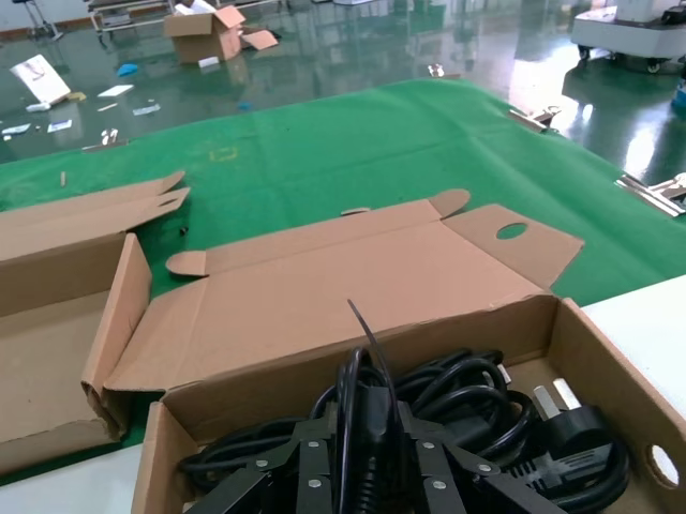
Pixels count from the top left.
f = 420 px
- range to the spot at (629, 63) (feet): 8.9
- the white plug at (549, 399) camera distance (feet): 0.7
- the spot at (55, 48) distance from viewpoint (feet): 17.2
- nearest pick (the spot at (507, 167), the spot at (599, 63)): spot at (507, 167)
